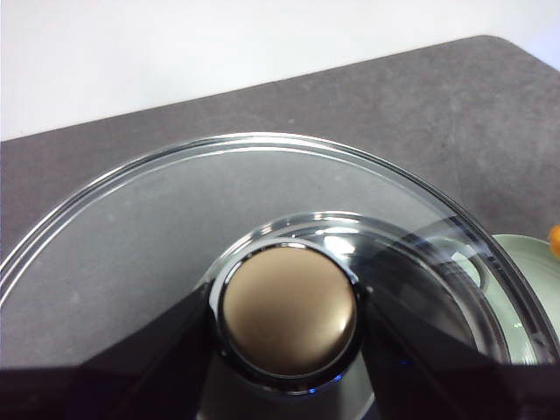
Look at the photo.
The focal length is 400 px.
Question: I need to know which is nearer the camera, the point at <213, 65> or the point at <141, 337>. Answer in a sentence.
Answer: The point at <141, 337> sits closer.

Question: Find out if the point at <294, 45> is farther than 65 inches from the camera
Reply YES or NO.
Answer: NO.

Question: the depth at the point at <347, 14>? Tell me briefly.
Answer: 29.5 inches or so.

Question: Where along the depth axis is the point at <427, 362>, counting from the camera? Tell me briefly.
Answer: Approximately 3.1 inches.

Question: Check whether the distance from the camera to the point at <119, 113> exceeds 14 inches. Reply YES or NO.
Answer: YES.

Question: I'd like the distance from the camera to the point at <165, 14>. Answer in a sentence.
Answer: It's roughly 24.1 inches from the lens.

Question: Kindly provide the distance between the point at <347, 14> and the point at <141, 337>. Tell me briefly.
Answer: Looks like 30.9 inches.

